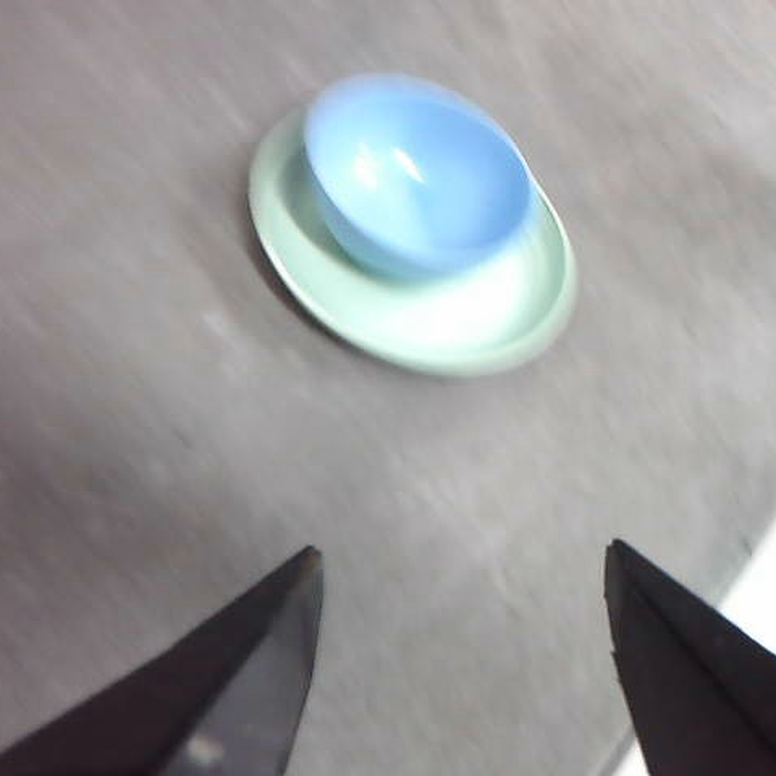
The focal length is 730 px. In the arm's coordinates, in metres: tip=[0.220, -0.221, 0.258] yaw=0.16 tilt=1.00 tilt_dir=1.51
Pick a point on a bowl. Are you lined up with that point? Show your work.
Bowl: pixel (414, 175)
Spot straight below the gripper: (292, 763)
Error right in the image ≈ 0.030 m
Error up in the image ≈ 0.346 m
Image right, in the arm's axes = (cos(yaw), sin(yaw)) = (cos(0.16), sin(0.16)) = (0.987, 0.159)
Image up, in the arm's axes = (-sin(yaw), cos(yaw)) = (-0.159, 0.987)
Move = error right × image right + error up × image up = 0.030 × (0.987, 0.159) + 0.346 × (-0.159, 0.987) = (-0.025, 0.346) m
Target = tip + move = (0.220, -0.221) + (-0.025, 0.346) = (0.195, 0.125) m
Length of the move = √((-0.025)² + 0.346²) = 0.347 m
Lined up (within 0.02 m)? 0.347 ≥ 0.02, so no
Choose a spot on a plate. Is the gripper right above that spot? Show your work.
Plate: pixel (455, 316)
Spot straight below the gripper: (292, 763)
Error right in the image ≈ 0.063 m
Error up in the image ≈ 0.245 m
Image right, in the arm's axes = (cos(yaw), sin(yaw)) = (cos(0.16), sin(0.16)) = (0.987, 0.159)
Image up, in the arm's axes = (-sin(yaw), cos(yaw)) = (-0.159, 0.987)
Move = error right × image right + error up × image up = 0.063 × (0.987, 0.159) + 0.245 × (-0.159, 0.987) = (0.023, 0.252) m
Target = tip + move = (0.220, -0.221) + (0.023, 0.252) = (0.243, 0.031) m
Length of the move = √(0.023² + 0.252²) = 0.253 m
Lined up (within 0.02 m)? 0.253 ≥ 0.02, so no
